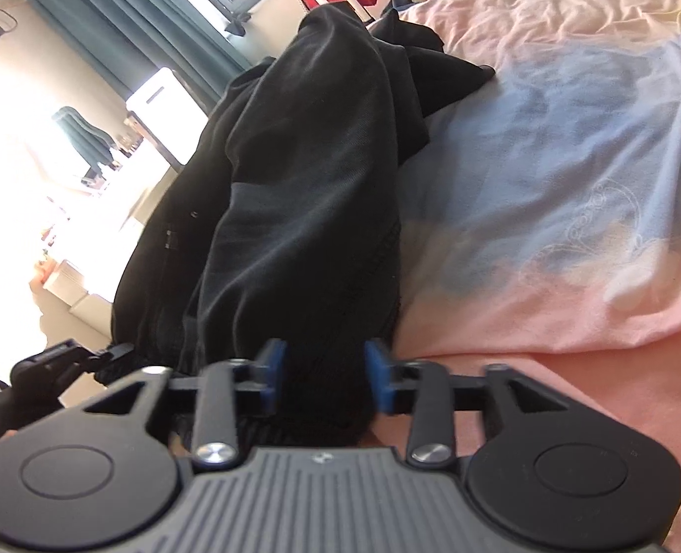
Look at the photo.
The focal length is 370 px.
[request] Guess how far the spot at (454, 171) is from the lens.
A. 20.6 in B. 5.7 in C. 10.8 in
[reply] C. 10.8 in
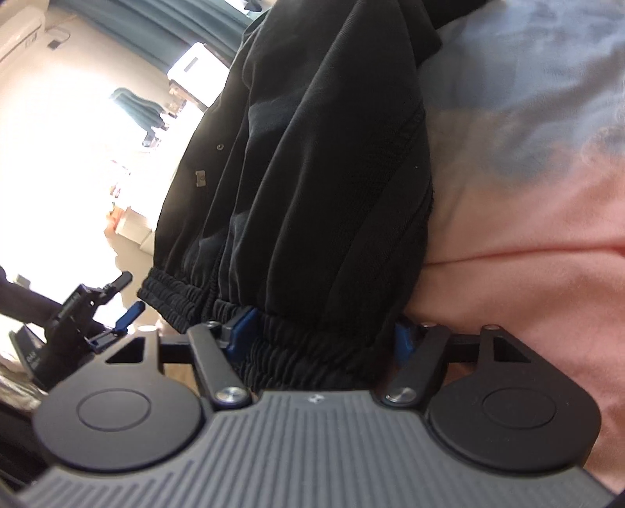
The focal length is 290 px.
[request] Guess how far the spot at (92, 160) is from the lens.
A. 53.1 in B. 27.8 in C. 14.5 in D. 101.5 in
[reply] A. 53.1 in
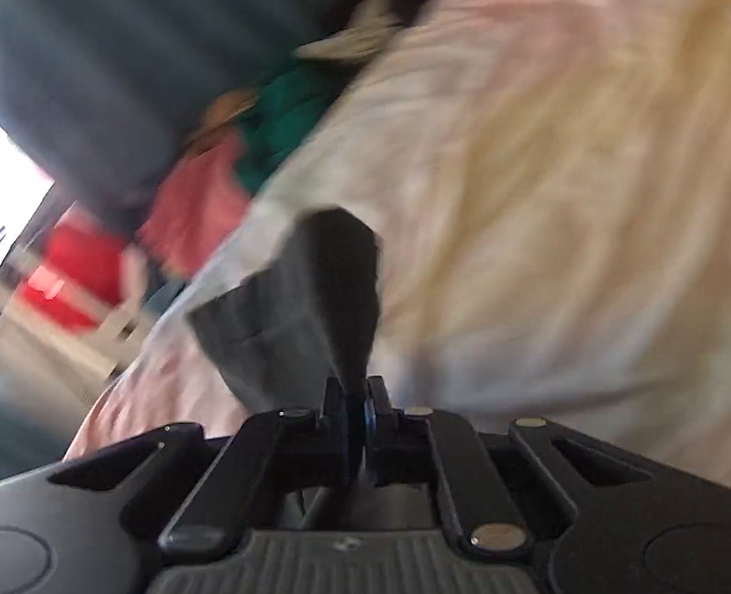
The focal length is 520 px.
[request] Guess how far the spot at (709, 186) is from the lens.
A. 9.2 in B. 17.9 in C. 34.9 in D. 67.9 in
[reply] A. 9.2 in
